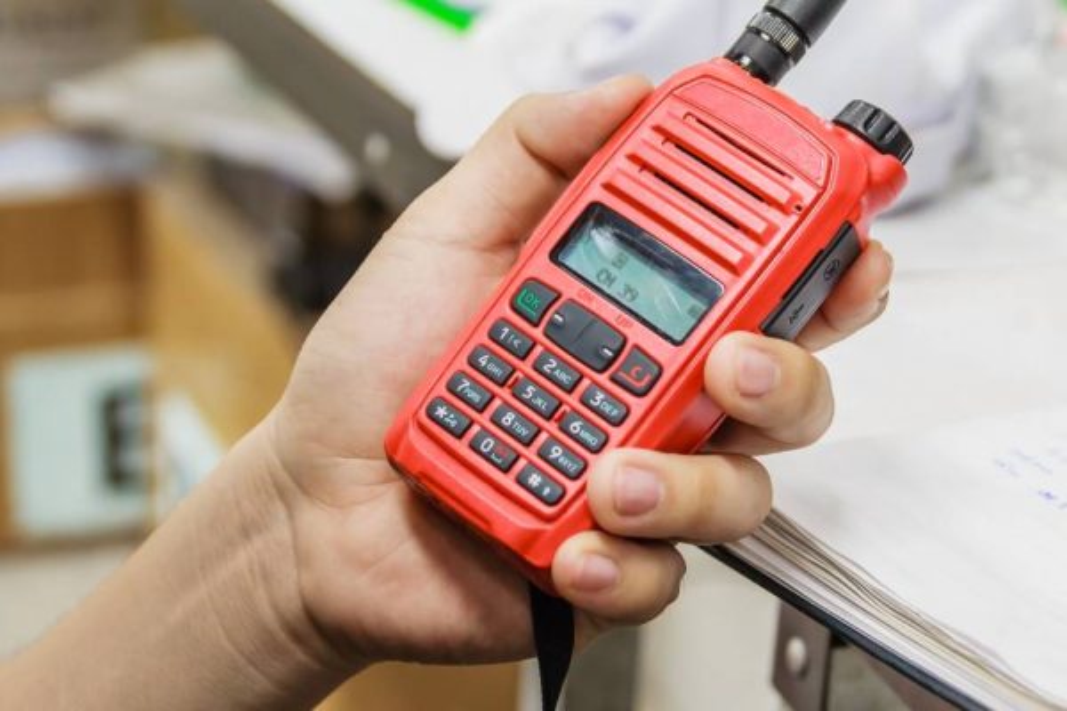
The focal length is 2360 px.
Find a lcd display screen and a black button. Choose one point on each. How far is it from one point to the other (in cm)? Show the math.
Lcd display screen: at (639, 272), depth: about 49.1 cm
Black button: at (815, 287), depth: about 48.1 cm
Offset across the image: about 3.6 cm
Depth offset = 49.1 - 48.1 = 1.0 cm
Total distance = sqrt(offset across the image^2 + depth offset^2) = sqrt(3.6^2 + 1.0^2) = 3.7 cm
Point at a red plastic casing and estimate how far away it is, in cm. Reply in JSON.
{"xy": [742, 251], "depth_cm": 47.9}
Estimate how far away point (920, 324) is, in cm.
58.2
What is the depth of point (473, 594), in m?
0.526
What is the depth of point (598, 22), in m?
0.623
